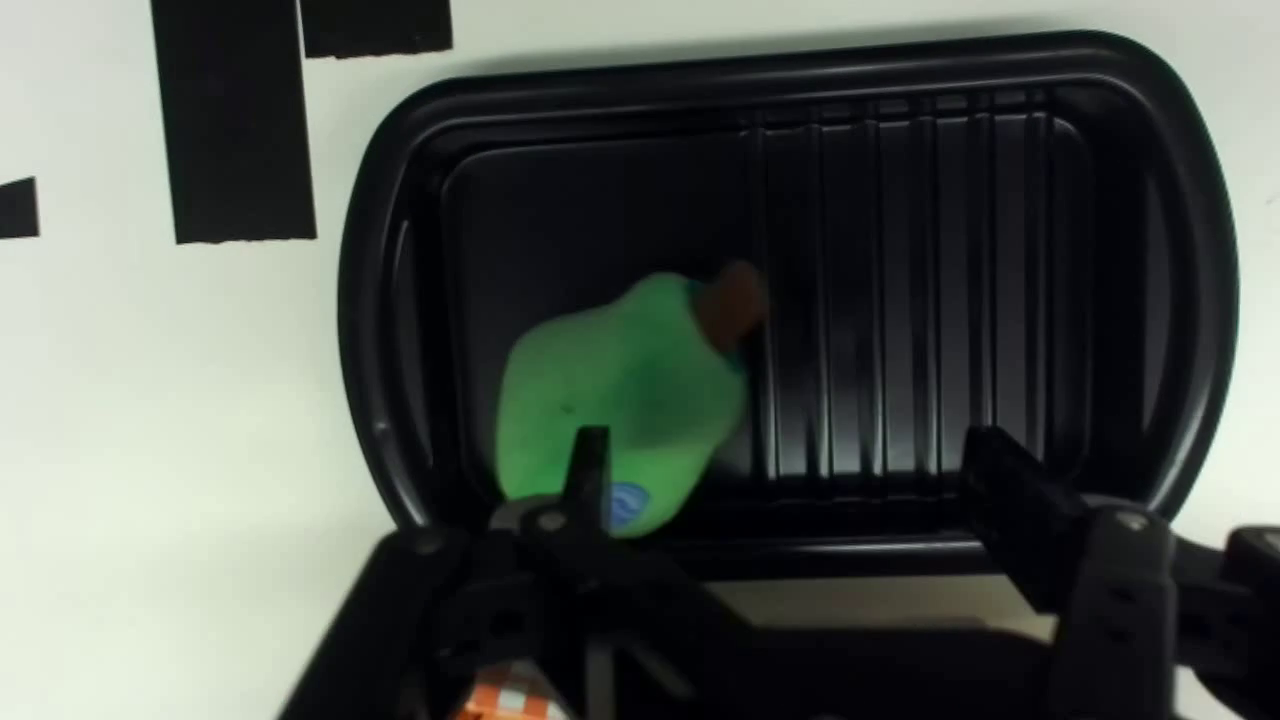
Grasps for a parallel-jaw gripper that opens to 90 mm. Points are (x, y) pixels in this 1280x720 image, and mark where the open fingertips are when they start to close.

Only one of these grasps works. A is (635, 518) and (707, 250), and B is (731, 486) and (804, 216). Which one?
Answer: A

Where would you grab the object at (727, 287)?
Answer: [[524, 283], [748, 458]]

